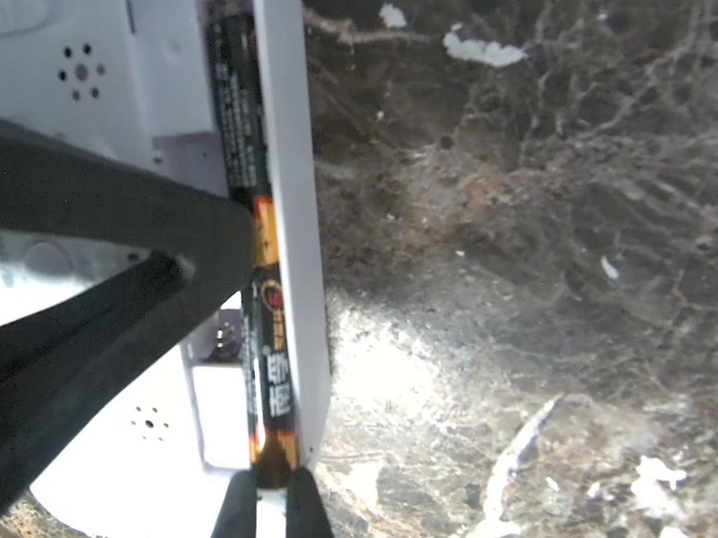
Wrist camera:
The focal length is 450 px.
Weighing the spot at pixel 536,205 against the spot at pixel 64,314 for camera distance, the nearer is the spot at pixel 64,314.
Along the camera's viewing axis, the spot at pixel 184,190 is 7 centimeters out.
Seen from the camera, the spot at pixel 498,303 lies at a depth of 13 centimeters.
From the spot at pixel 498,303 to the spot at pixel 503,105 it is 5 centimeters.
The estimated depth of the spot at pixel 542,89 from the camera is 12 centimeters.
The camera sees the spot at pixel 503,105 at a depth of 12 centimeters.
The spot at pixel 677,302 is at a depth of 13 centimeters.
